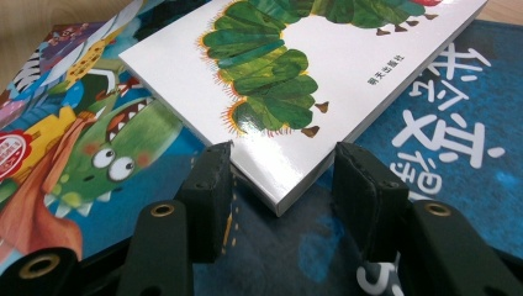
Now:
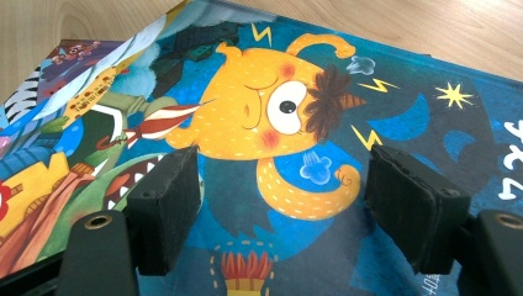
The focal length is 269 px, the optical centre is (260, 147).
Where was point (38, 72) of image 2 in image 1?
[38, 53]
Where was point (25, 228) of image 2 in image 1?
[47, 159]
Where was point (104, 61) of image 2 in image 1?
[93, 36]
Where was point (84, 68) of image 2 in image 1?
[77, 45]
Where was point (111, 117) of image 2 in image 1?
[105, 77]
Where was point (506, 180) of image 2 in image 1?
[416, 83]
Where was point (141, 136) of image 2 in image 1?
[131, 87]
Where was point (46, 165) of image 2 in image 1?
[56, 116]
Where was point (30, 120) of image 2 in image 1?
[37, 87]
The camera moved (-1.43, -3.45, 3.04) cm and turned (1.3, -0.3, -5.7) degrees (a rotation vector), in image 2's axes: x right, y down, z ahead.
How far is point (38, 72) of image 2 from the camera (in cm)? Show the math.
Same point in image 1: (38, 53)
Lens distortion: small
Corrected for the turn = (38, 53) rotated by (-1.3, 0.3, 5.7) degrees = (52, 39)
Parallax in y = 39 − 72 = -33 px
Pixels from centre = 39 − 147 = -108 px
Depth = (focal length × move down − pixels from centre × move ahead) ÷ parallax = (269 × (-3.45) − (-108) × 3.04) ÷ (-33) = (-928.05 − (-328.32)) ÷ (-33) = -599.73 ÷ (-33) = 18.2 cm
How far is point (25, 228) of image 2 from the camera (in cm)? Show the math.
Same point in image 1: (47, 159)
Lens distortion: small
Corrected for the turn = (47, 159) rotated by (-1.3, 0.3, 5.7) degrees = (49, 144)
Parallax in y = 144 − 228 = -84 px
Pixels from centre = 144 − 147 = -3 px
Depth = (focal length × move down − pixels from centre × move ahead) ÷ parallax = (269 × (-3.45) − (-3) × 3.04) ÷ (-84) = (-928.05 − (-9.12)) ÷ (-84) = -918.93 ÷ (-84) = 10.9 cm
